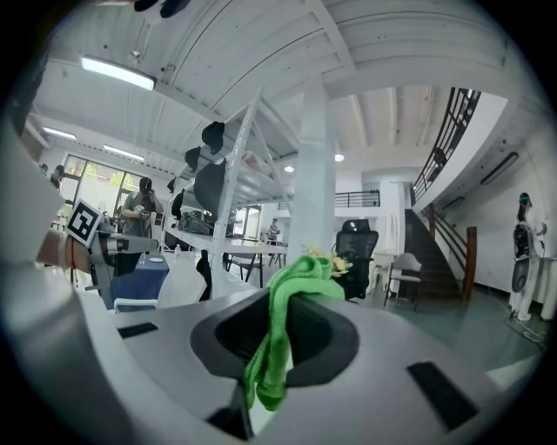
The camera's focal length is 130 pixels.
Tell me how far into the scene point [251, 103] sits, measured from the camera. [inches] Somewhere near 22.9 inches.
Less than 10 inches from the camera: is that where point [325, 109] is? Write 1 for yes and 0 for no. 0
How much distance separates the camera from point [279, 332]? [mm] Looks like 89 millimetres.
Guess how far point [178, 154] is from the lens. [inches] Point [178, 154] sits about 101.3 inches away.
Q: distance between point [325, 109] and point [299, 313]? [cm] I get 127.6 centimetres.
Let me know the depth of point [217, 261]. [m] The camera is 0.470 metres from point [217, 261].
